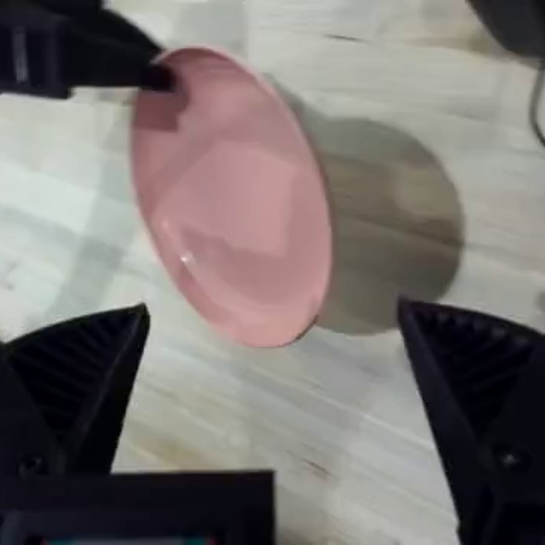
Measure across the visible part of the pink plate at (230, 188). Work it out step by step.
Actual span ≈ 16.9 cm
Edge pixels: (173, 52), (293, 340)
Span in the image = √((293 − 173)² + (340 − 52)²) = 312 px
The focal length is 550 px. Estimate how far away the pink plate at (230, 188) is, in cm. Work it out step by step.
Distance = focal length × actual span / span in the image = 550 × 16.9 / 312 = 29.8 cm
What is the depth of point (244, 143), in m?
0.31
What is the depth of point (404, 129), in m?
0.42
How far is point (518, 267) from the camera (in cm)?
37.7
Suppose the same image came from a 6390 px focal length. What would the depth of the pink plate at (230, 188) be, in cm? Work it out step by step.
Distance = focal length × actual span / span in the image = 6390 × 16.9 / 312 = 346.1 cm
